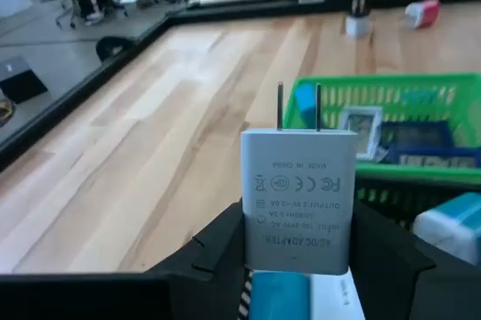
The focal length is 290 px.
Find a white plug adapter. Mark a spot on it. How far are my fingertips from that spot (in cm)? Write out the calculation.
Where the fingertips would meet: pixel (297, 213), depth ≈ 11.0 cm
White plug adapter: pixel (298, 209), depth ≈ 9.1 cm
Ahead = object depth - fingertip depth = 9.1 - 11.0 = -1.9 cm
Right of the fingertips ≈ -0.1 cm
Down from the fingertips ≈ -0.4 cm
Straight-line distance = sqrt(ahead^2 + right^2 + down^2) = sqrt((-1.9)^2 + (-0.1)^2 + (-0.4)^2) = 1.9 cm
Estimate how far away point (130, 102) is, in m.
0.406
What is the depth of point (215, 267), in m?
0.065
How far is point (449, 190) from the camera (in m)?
0.164
